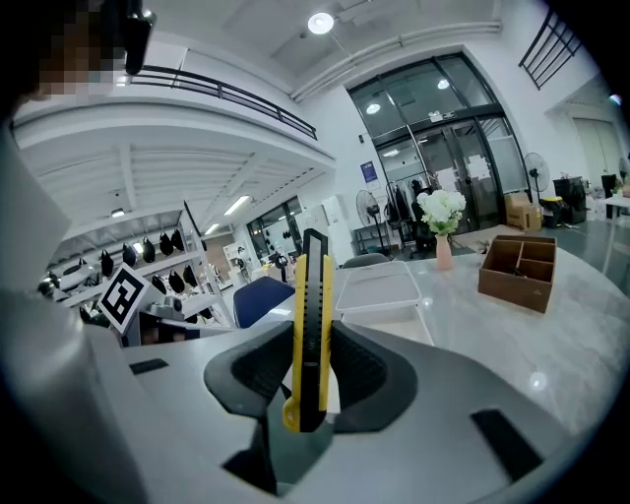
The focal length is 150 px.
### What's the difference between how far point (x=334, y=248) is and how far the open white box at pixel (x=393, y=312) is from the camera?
3.23 m

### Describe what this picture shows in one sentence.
A gripper holds a yellow and black utility knife in front of a white table with a vase of flowers, a brown compartment box and a white container, in a large bright room with tall glass doors.

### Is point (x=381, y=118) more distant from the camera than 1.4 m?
Yes

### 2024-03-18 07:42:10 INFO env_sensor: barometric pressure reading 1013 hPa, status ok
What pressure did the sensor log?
1013 hPa

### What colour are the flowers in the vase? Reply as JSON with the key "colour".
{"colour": "white"}

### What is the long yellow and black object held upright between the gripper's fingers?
A utility knife

